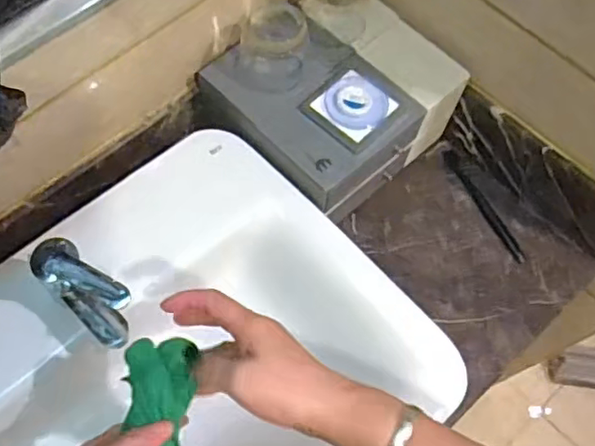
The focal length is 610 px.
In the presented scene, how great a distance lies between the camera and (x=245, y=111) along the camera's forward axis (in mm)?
743

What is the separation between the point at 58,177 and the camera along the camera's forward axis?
0.703 meters

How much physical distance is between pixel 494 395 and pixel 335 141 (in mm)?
911

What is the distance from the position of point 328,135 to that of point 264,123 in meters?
0.078

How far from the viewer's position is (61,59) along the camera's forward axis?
0.572 m

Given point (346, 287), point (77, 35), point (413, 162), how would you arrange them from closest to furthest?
point (77, 35), point (346, 287), point (413, 162)

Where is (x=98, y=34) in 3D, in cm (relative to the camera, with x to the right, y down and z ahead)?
(-19.6, -18.4, 59.5)

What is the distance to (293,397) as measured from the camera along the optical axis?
392 millimetres

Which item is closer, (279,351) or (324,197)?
(279,351)

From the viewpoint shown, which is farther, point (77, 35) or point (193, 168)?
point (193, 168)

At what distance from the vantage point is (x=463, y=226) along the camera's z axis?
0.841 meters

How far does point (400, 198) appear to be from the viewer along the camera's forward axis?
857 mm

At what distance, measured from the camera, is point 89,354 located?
0.718 meters

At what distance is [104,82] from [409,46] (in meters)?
0.381

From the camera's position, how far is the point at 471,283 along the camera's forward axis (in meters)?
0.797

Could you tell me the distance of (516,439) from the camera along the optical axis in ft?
4.489

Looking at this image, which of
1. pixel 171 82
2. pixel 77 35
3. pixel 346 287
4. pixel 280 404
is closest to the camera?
pixel 280 404

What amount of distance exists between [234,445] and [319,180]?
31.9 centimetres

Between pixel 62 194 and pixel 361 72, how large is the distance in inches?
15.71

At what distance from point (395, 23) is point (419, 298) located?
13.80 inches

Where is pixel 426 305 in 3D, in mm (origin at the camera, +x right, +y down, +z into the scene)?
(157, 104, 770)

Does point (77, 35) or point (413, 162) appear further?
point (413, 162)

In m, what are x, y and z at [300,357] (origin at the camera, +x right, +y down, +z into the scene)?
(0.001, 0.091, 0.411)
